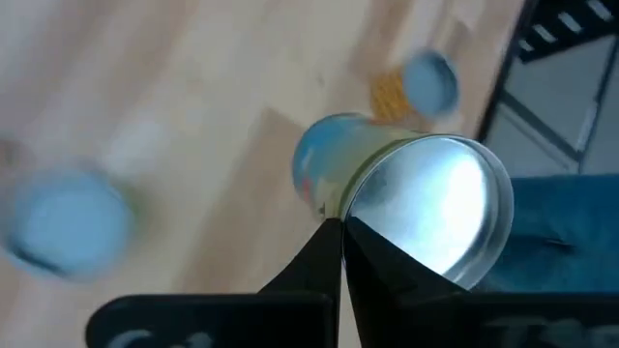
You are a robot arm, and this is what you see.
Q: From the camera, how far is the can at (406, 208) (centimetres)?
A: 12.8 cm.
Q: how far apart point (108, 255) and point (297, 283)
Answer in centimetres.
A: 18.4 cm.
Q: Do you think point (326, 66) or point (171, 99) is closer to the camera?
A: Point (171, 99).
